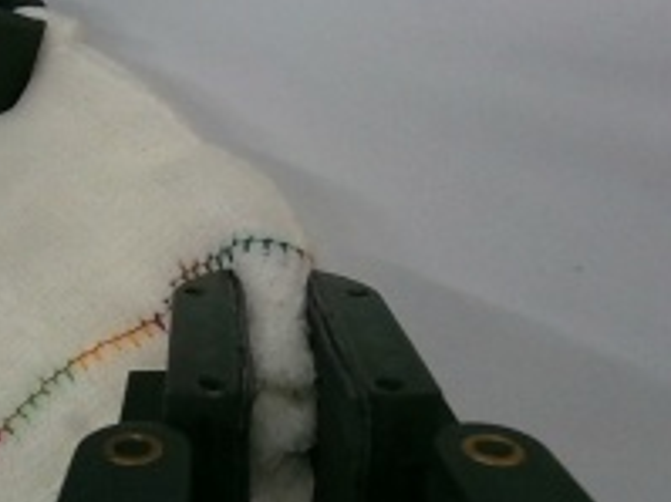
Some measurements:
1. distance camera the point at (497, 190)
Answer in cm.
I'd estimate 13.2 cm.
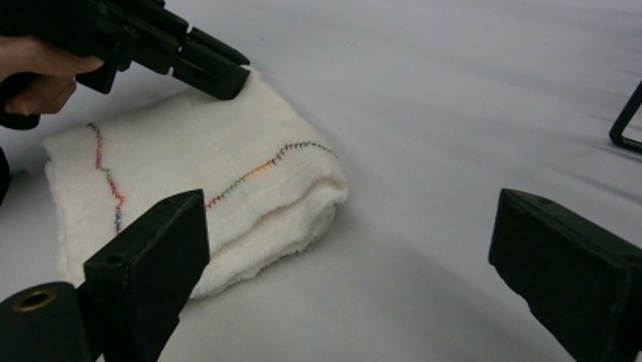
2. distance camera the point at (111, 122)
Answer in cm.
I'd estimate 21.9 cm.
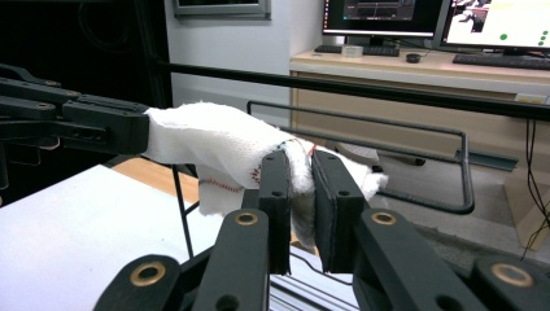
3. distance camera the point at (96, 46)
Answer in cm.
I'd estimate 140.0 cm.
